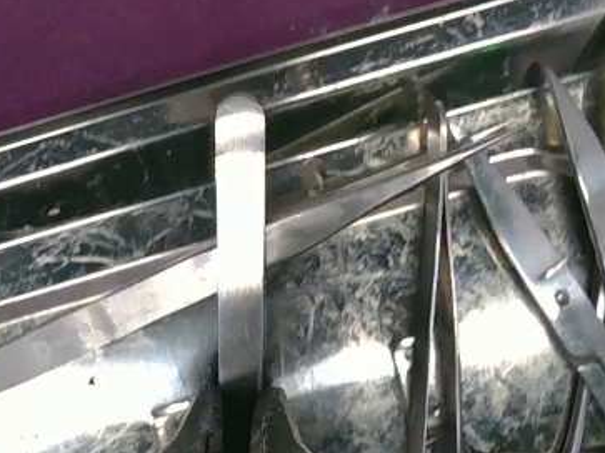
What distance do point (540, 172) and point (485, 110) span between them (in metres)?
0.02

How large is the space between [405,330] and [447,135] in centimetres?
4.5

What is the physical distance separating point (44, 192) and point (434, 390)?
0.329ft

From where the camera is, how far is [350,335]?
0.494 ft

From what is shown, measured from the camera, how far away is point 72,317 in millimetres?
145

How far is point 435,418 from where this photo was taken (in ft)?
0.51

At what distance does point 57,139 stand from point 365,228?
6.9 centimetres

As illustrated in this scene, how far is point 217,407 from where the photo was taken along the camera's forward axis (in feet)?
0.40

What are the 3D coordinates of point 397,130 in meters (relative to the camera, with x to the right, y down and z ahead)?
(0.021, -0.021, 0.145)

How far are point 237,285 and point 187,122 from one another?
0.04 meters

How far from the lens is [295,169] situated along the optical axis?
14.4 cm

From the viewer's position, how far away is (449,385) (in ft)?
0.50

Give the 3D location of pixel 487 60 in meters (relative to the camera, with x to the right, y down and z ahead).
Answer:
(0.039, -0.035, 0.143)

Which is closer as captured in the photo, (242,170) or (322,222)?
(242,170)

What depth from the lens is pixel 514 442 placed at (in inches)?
6.22

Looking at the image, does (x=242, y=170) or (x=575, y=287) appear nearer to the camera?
(x=242, y=170)

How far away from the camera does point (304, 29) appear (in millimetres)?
141

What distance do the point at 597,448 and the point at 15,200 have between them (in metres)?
0.15

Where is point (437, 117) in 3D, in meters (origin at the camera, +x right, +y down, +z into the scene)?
(0.029, -0.023, 0.144)

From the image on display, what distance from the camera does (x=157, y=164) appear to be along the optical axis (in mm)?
141
